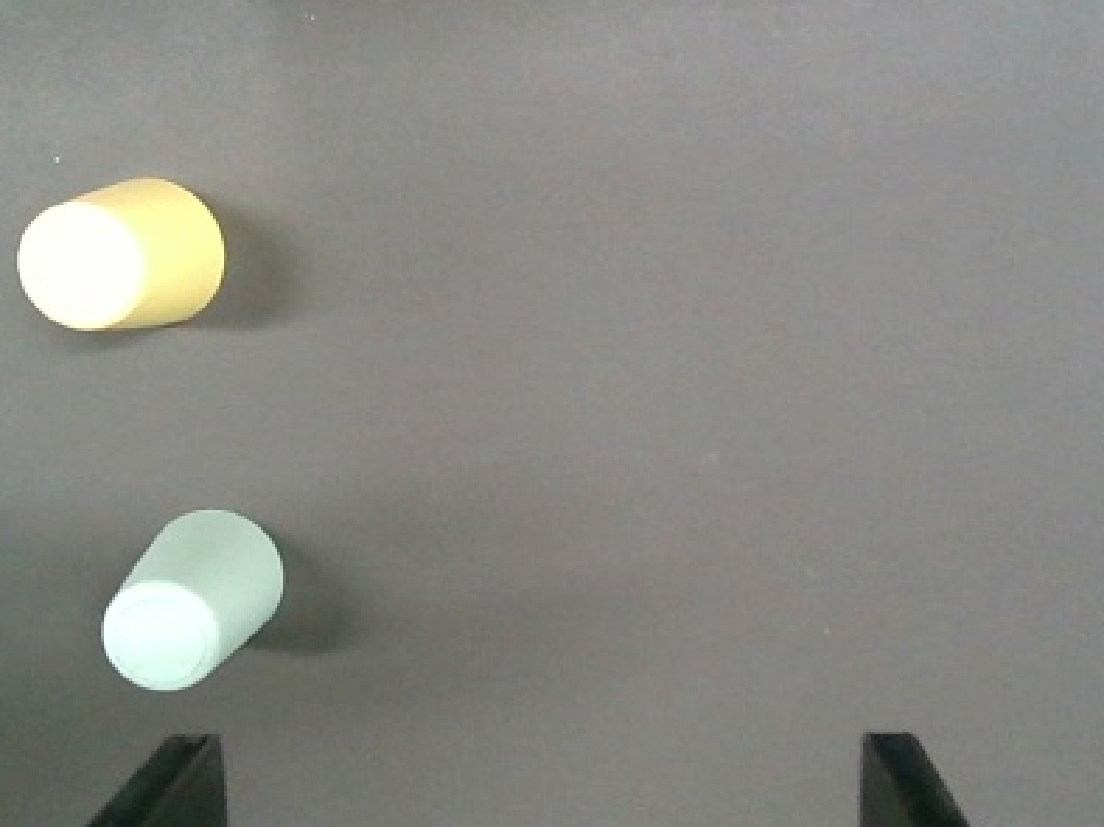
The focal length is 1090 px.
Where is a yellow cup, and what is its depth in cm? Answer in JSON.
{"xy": [121, 259], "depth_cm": 47.7}
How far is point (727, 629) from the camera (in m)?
0.609
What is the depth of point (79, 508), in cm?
58.5
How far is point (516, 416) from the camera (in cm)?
58.1
